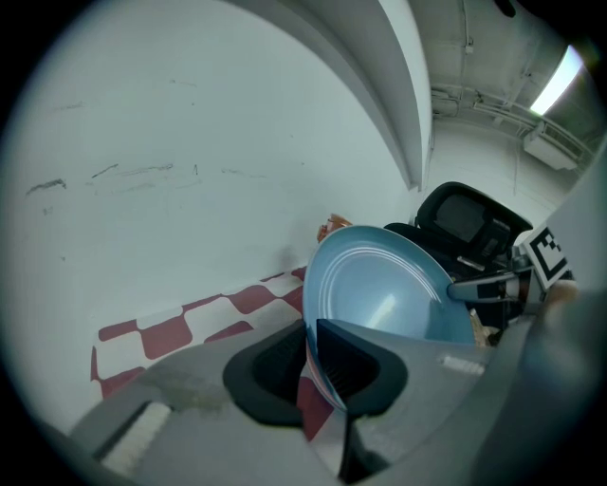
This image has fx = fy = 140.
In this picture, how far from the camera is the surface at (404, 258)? About 0.193 metres.
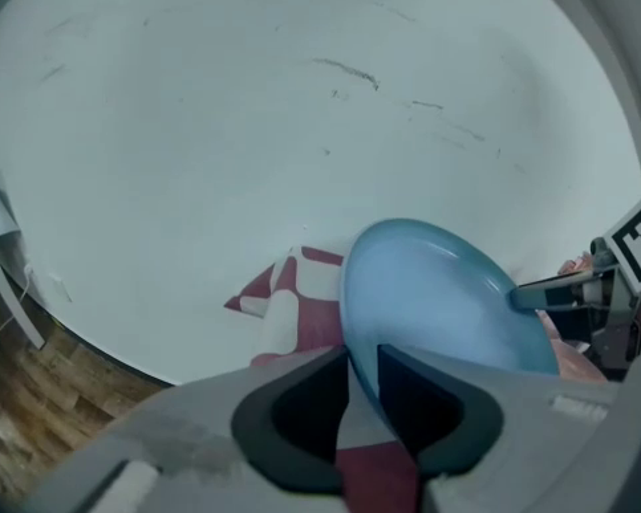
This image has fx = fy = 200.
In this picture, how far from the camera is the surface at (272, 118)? About 0.209 metres.
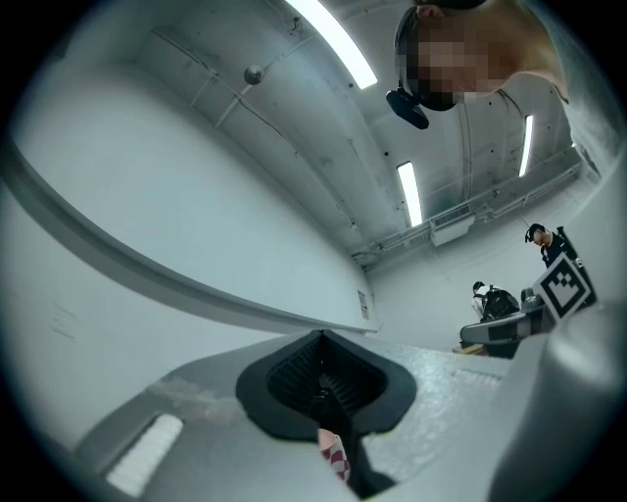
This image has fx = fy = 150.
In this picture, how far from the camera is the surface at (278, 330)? About 1.161 metres.
